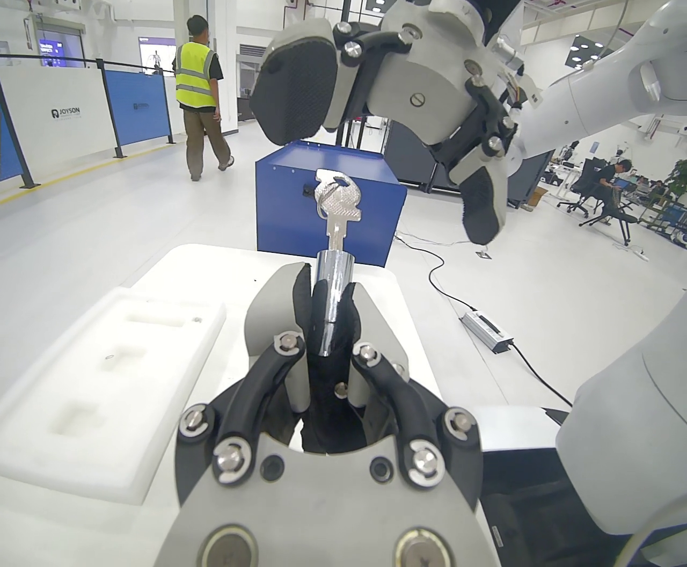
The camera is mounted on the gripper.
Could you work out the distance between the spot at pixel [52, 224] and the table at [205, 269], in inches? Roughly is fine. 87 in.
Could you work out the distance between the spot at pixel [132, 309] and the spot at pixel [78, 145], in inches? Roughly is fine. 154 in.
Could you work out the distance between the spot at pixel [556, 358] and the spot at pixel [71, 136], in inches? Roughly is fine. 192 in.
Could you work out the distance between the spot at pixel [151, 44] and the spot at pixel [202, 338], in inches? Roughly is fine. 270 in.
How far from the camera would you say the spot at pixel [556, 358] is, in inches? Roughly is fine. 55 in.
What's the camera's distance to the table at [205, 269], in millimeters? 604 mm.
